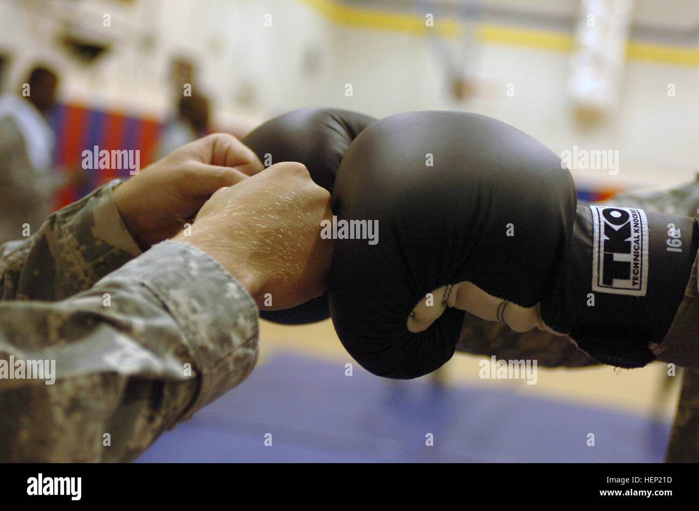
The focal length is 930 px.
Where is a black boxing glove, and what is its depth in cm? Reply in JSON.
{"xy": [321, 163], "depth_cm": 73.9}
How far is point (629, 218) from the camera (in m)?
0.69
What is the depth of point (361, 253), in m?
0.65
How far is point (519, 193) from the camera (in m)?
0.64
